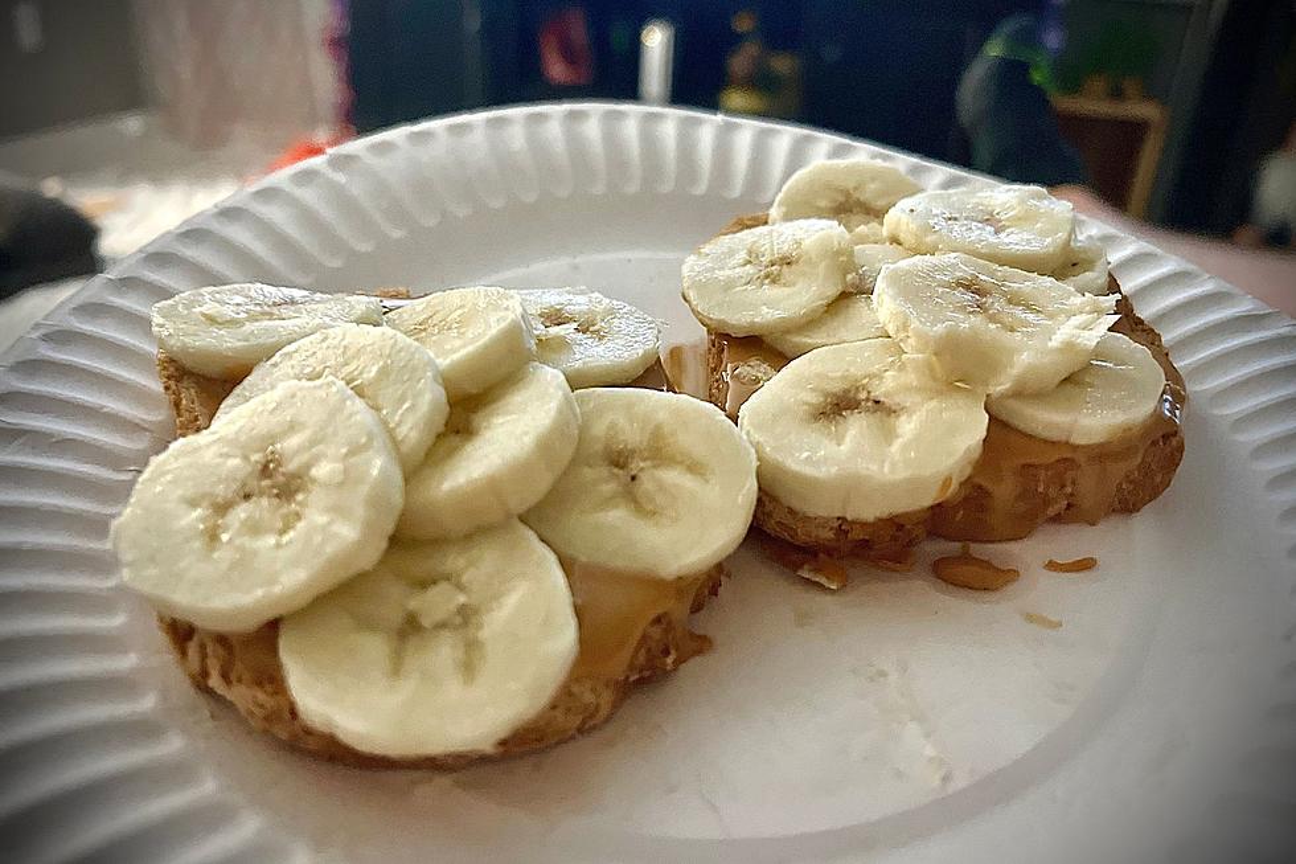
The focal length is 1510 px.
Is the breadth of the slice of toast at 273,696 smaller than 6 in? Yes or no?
Yes.
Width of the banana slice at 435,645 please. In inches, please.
1.4 in.
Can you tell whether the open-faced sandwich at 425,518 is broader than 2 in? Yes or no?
Yes.
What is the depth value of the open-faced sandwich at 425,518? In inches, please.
7.4 in.
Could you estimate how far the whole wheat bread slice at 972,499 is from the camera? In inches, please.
8.9 in.
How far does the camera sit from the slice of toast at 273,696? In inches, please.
7.4 in.
